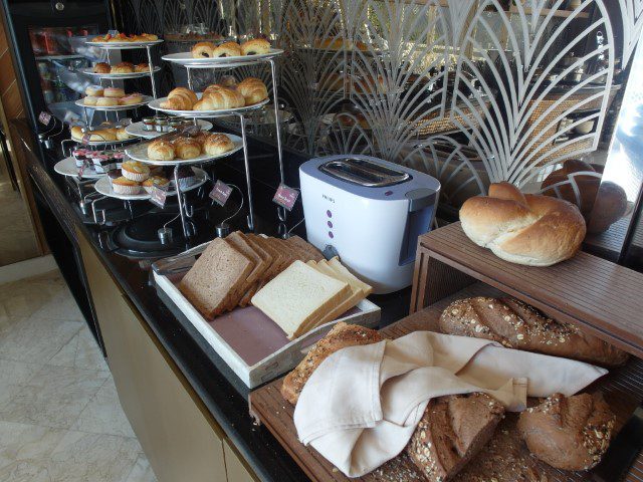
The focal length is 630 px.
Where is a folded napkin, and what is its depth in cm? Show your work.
Location: (406, 383)
Endpoints: (294, 419), (605, 371)
Size in the image = sqrt((605 - 294)^2 + (419 - 371)^2) = 315 px
Physical size: about 38.4 cm
Depth = focal length * physical size / size in the image = 630 * 38.4 / 315 = 76.8 cm
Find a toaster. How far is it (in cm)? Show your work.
Location: (368, 215)
Endpoints: (307, 161), (414, 256)
Size in the image = sqrt((414 - 307)^2 + (256 - 161)^2) = 143 px
Physical size: about 24.7 cm
Depth = focal length * physical size / size in the image = 630 * 24.7 / 143 = 108.8 cm
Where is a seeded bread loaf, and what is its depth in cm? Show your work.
Location: (525, 330)
Endpoints: (445, 310), (626, 356)
Size in the image = sqrt((626 - 445)^2 + (356 - 310)^2) = 187 px
Physical size: about 25.8 cm
Depth = focal length * physical size / size in the image = 630 * 25.8 / 187 = 86.9 cm
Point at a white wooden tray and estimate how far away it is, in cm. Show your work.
Location: (254, 333)
Endpoints: (158, 287), (375, 325)
Size in the image = sqrt((375 - 158)^2 + (325 - 287)^2) = 220 px
Physical size: about 34.8 cm
Depth = focal length * physical size / size in the image = 630 * 34.8 / 220 = 99.7 cm
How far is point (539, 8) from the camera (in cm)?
93.3
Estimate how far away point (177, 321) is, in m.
1.090
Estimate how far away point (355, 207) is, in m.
1.054
